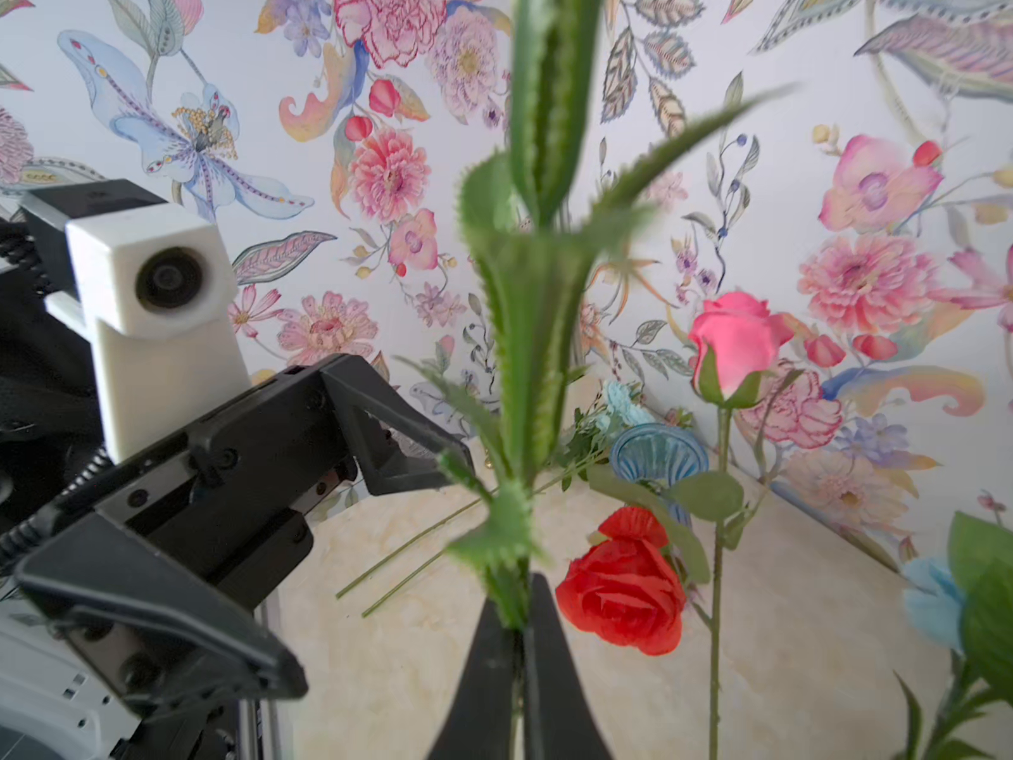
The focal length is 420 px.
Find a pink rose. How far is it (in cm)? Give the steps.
Location: (739, 330)
Edge pixels: (704, 309), (753, 372)
Size in pixels = sqrt((753 - 704)^2 + (372 - 309)^2) = 80 px
True size: about 4.2 cm
Depth = focal length * true size / size in pixels = 420 * 4.2 / 80 = 22.1 cm
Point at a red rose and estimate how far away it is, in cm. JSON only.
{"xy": [621, 597], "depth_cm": 26.0}
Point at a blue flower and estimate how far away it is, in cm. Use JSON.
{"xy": [933, 603], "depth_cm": 20.1}
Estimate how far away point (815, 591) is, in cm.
53.2
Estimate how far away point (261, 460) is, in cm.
16.5
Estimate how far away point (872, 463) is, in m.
0.51
